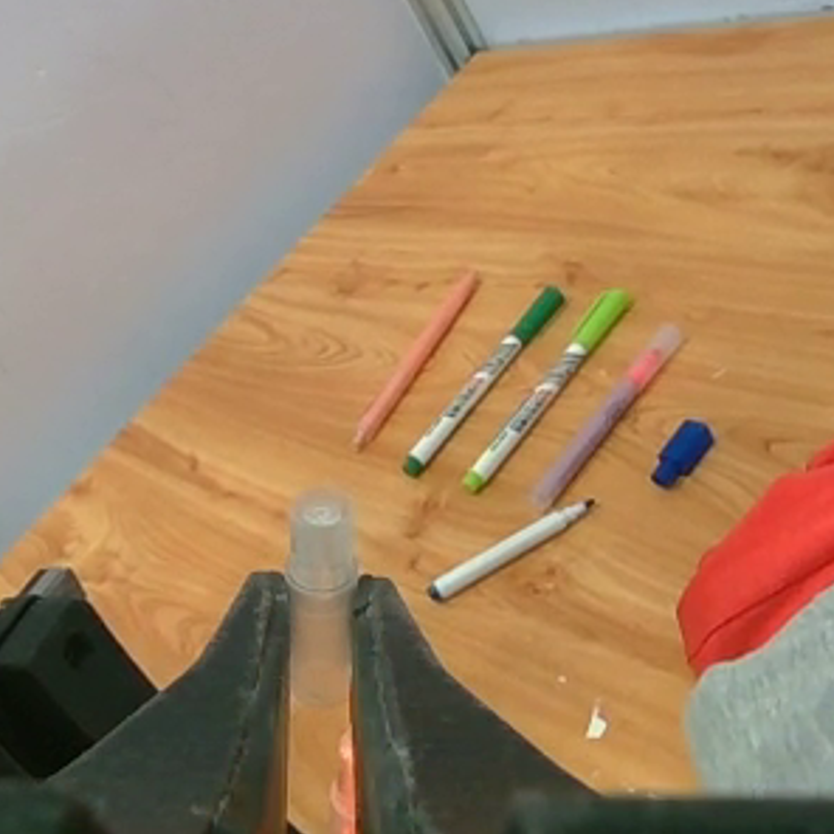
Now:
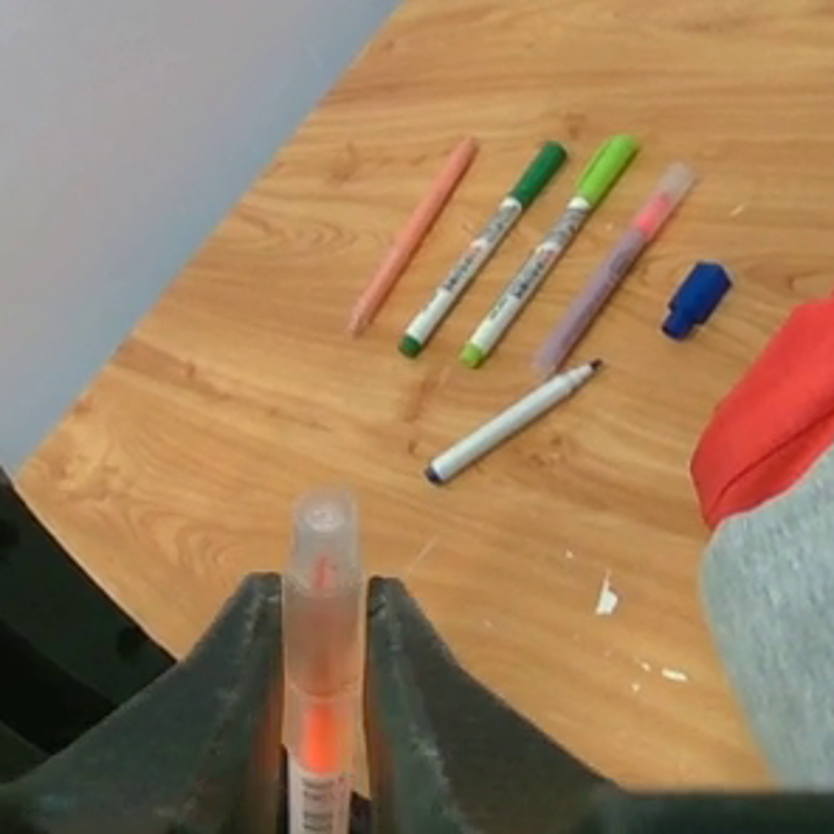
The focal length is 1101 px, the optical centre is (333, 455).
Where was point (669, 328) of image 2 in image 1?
[657, 477]
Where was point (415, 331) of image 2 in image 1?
[418, 452]
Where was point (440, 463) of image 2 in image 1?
[442, 582]
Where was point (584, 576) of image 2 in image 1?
[575, 701]
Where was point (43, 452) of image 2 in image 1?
[41, 529]
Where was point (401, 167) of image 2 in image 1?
[405, 290]
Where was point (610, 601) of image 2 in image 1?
[599, 727]
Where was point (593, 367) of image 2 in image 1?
[586, 506]
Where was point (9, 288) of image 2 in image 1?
[18, 368]
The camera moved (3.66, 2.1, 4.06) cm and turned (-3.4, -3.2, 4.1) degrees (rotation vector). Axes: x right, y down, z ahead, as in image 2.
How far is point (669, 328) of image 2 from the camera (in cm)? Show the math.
In image 1: (657, 477)
Lens distortion: small
Corrected for the turn = (657, 477) rotated by (3.4, 3.2, -4.1) degrees = (724, 386)
Parallax in y = 386 - 328 = 58 px
Pixels from centre = 386 - 455 = -69 px
Depth = (focal length × move down - pixels from centre × move ahead) / parallax = (1101 × 2.1 - (-69) × 4.06) / 58 = (2312.1 - (-280.14)) / 58 = 2592.24 / 58 = 44.7 cm
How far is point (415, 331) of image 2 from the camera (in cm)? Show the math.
In image 1: (418, 452)
Lens distortion: small
Corrected for the turn = (418, 452) rotated by (3.4, 3.2, -4.1) degrees = (478, 378)
Parallax in x = 478 - 415 = 63 px
Pixels from centre = 478 - 333 = 145 px
Depth = (focal length × move right - pixels from centre × move ahead) / parallax = (1101 × 3.66 - 145 × 4.06) / 63 = (4029.66 - 588.7) / 63 = 3440.96 / 63 = 54.6 cm
